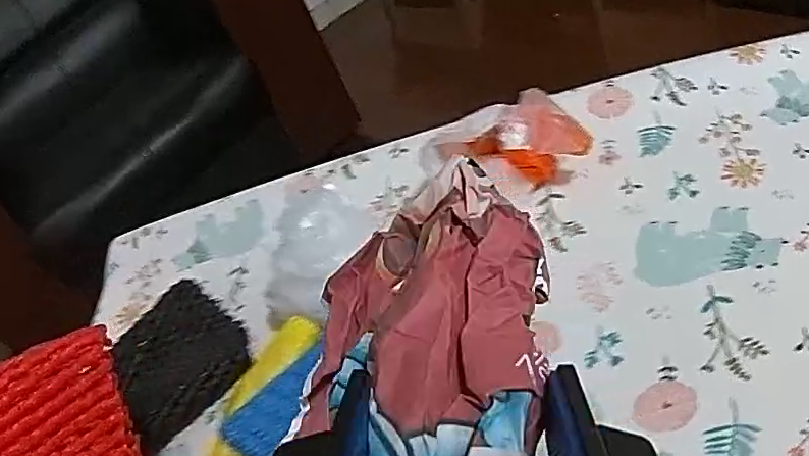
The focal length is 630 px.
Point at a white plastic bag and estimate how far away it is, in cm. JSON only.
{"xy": [319, 230], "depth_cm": 26.9}
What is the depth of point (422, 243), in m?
0.131
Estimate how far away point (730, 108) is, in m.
0.304
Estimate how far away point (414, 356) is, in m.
0.111
